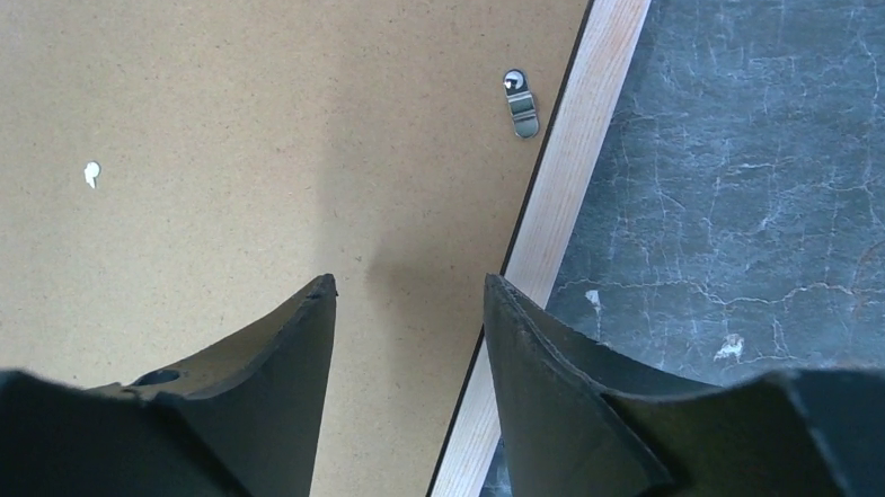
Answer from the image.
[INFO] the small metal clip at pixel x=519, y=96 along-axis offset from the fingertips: 5 centimeters
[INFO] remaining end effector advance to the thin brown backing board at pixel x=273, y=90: 6 centimeters
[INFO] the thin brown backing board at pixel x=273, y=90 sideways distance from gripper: 5 centimeters to the left
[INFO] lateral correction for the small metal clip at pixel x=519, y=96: 4 centimeters to the right
